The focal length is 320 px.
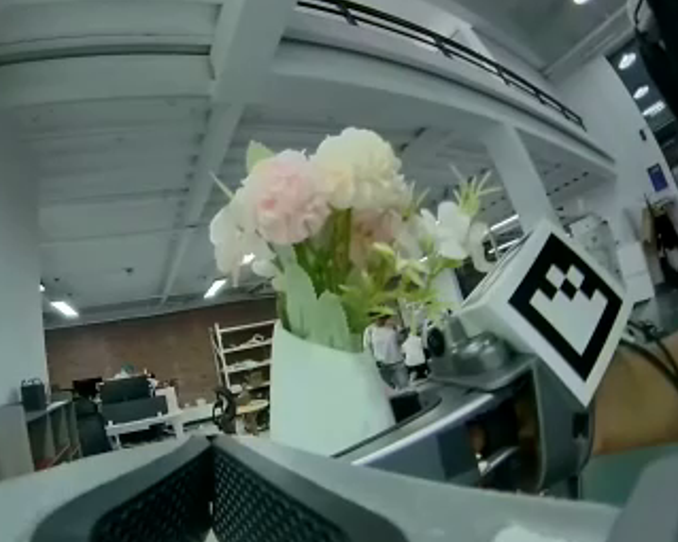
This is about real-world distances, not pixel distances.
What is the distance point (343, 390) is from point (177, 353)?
4388 millimetres

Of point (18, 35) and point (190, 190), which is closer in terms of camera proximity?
point (18, 35)

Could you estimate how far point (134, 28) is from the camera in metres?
1.000

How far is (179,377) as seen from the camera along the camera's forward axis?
380.2 cm

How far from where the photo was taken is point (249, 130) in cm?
214.5

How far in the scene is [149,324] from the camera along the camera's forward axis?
3680 millimetres

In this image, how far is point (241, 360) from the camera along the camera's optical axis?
4328 mm

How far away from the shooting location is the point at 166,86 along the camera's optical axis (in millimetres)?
1230

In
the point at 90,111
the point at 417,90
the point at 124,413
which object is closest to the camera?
the point at 90,111

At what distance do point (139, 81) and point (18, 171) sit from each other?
0.888 metres

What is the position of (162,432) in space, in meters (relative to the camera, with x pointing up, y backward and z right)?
(-2.104, -3.328, -2.104)

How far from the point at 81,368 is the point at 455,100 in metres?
4.824

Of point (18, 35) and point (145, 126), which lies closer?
point (18, 35)

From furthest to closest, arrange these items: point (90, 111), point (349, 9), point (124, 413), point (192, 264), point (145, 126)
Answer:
point (192, 264) → point (124, 413) → point (349, 9) → point (145, 126) → point (90, 111)

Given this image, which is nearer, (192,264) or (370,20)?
(370,20)

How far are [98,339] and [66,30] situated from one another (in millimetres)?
3668

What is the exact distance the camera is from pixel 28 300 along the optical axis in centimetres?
115.1

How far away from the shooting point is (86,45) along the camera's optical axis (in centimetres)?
93.7

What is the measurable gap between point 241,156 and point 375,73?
118.7 cm

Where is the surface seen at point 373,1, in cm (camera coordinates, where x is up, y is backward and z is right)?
(251.7, -266.0, 50.5)

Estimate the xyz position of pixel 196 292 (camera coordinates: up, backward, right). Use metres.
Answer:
(-0.294, -4.098, -1.937)

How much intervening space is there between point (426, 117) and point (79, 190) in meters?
2.618

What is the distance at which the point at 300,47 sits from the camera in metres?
1.518
